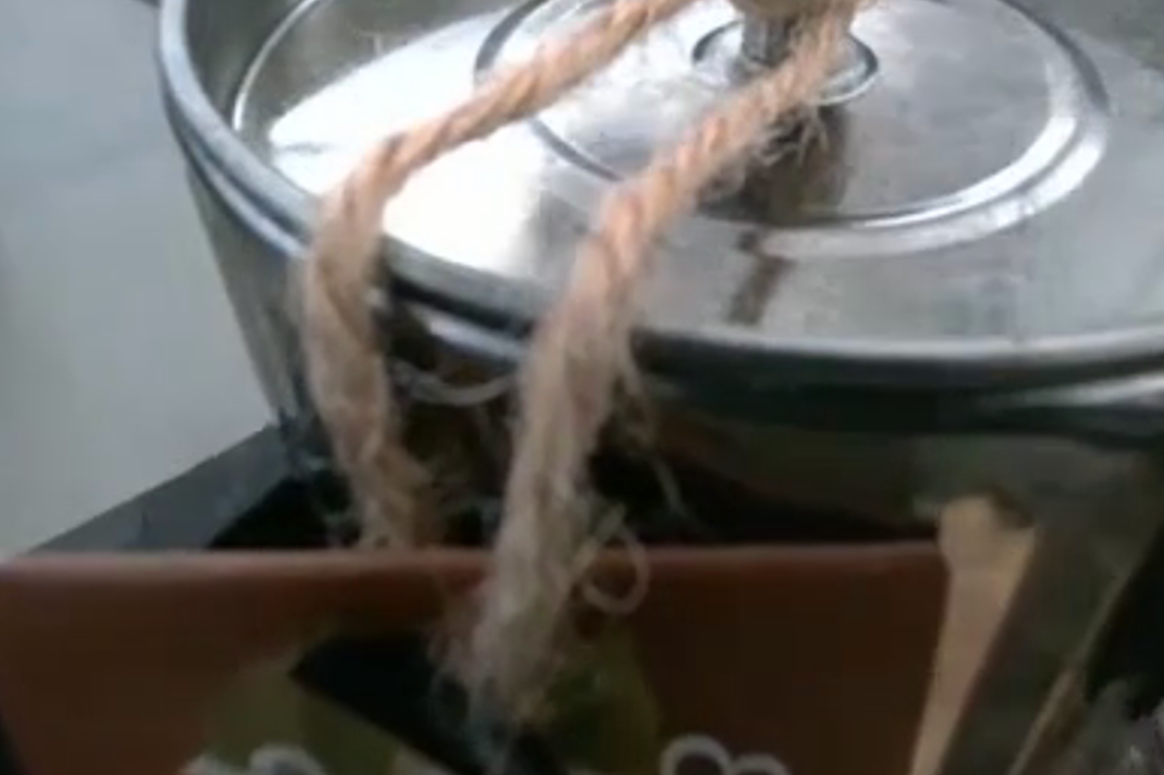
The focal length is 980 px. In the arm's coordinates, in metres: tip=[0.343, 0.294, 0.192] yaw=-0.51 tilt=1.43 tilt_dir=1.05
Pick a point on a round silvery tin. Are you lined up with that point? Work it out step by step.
Round silvery tin: at (891, 161)
Where the gripper would land, going straight down: (746, 431)
Error right in the picture ≈ 0.014 m
Error up in the picture ≈ 0.007 m
Picture right, in the arm's axes = (cos(yaw), sin(yaw)) = (cos(-0.51), sin(-0.51)) = (0.873, -0.488)
Picture up, in the arm's axes = (-sin(yaw), cos(yaw)) = (0.488, 0.873)
Move = error right × picture right + error up × picture up = 0.014 × (0.873, -0.488) + 0.007 × (0.488, 0.873) = (0.016, -0.001) m
Goal = tip + move = (0.343, 0.294) + (0.016, -0.001) = (0.359, 0.293) m
Distance to move = √(0.016² + (-0.001)²) = 0.016 m
Lined up (within 0.02 m)? 0.016 < 0.02, so yes
